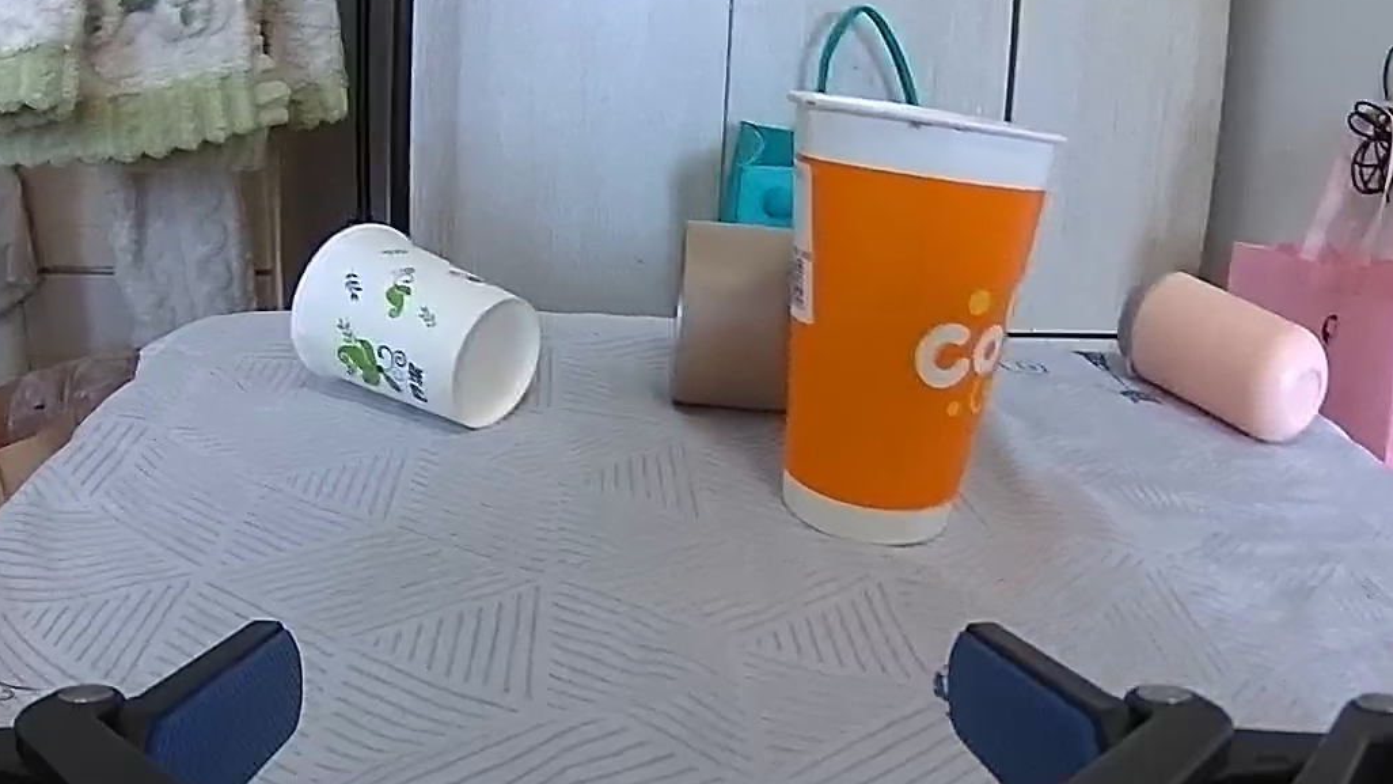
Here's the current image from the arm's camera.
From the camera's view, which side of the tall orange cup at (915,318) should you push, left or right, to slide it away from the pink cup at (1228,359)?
right
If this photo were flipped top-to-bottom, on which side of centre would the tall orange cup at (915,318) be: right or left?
right
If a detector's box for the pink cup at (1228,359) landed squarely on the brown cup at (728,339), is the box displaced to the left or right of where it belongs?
left
